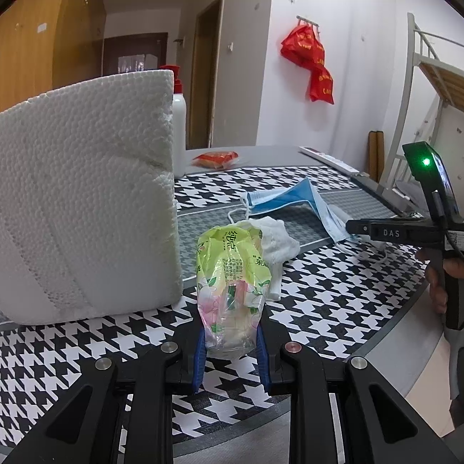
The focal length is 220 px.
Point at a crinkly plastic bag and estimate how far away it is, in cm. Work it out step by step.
Position in the image: (233, 274)
Edges: (197, 292), (266, 292)
Size in the image = 266 − 197 = 69 px
True size ≈ 3.4 cm
Distance from the camera = focal length × true size / size in the image = 220 × 3.4 / 69 = 10.8 cm
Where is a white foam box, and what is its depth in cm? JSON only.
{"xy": [60, 213], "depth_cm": 8.9}
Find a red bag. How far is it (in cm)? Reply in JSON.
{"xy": [320, 81], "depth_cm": 109.9}
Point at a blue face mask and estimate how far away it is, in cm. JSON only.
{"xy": [261, 202], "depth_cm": 29.2}
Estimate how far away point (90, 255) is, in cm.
11.2
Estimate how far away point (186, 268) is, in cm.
20.5
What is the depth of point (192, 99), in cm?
222.6
